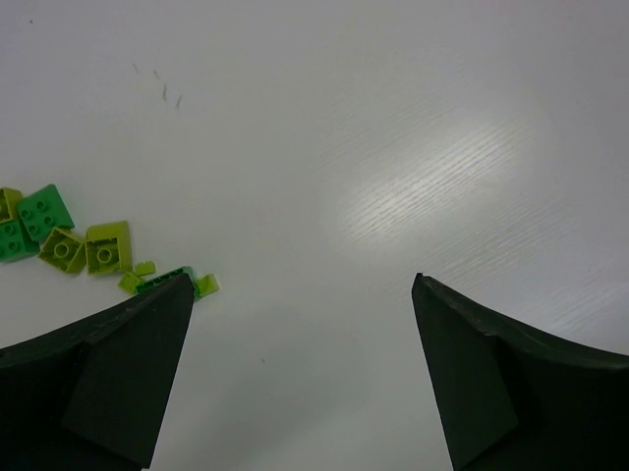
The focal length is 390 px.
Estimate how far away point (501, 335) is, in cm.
8.5
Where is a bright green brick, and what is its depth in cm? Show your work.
Location: (108, 240)
Edge pixels: (106, 224), (110, 272)
Span in pixels = √((110 - 106)² + (272 - 224)²) = 48 px
True span ≈ 4.4 cm
Depth = focal length × true span / span in pixels = 390 × 4.4 / 48 = 35.8 cm
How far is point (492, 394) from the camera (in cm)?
8.3
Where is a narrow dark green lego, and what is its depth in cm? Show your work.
Location: (16, 245)
Edge pixels: (19, 222), (19, 258)
Span in pixels = 258 - 222 = 36 px
True span ≈ 3.3 cm
Depth = focal length × true span / span in pixels = 390 × 3.3 / 36 = 35.8 cm
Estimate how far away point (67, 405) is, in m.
0.076
